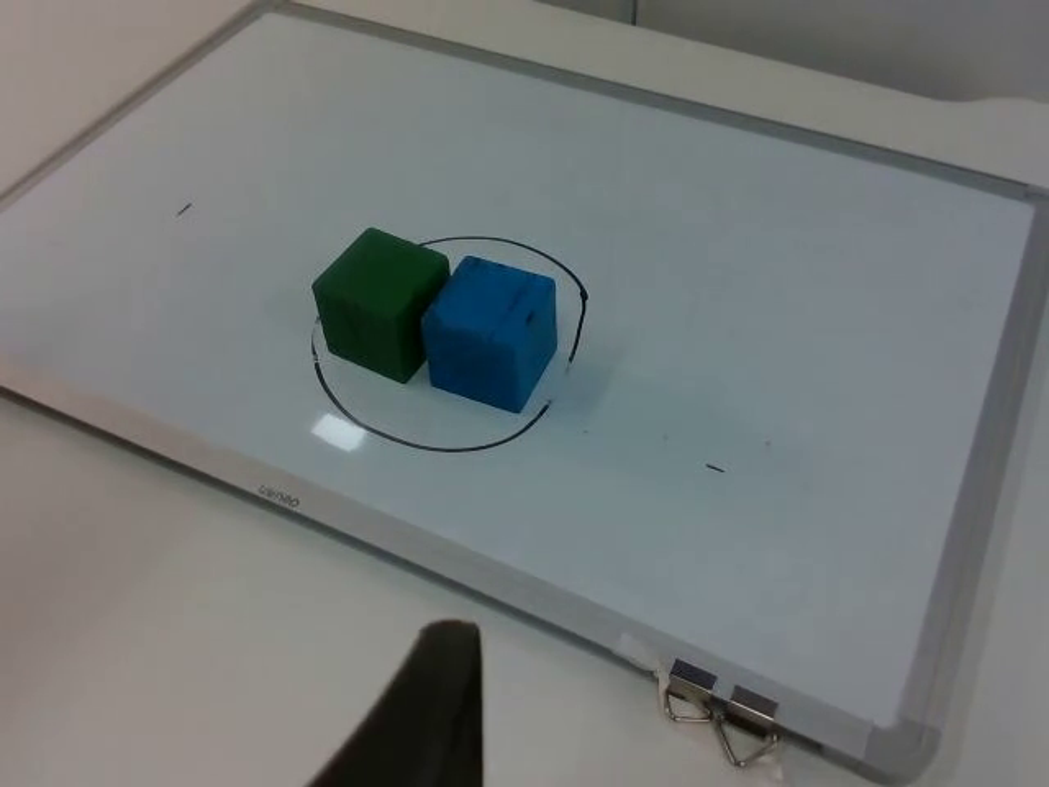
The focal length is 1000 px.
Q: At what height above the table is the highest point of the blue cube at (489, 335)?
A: around 5.7 centimeters
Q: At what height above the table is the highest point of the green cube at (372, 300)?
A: around 5.6 centimeters
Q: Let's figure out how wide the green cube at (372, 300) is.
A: around 5.4 centimeters
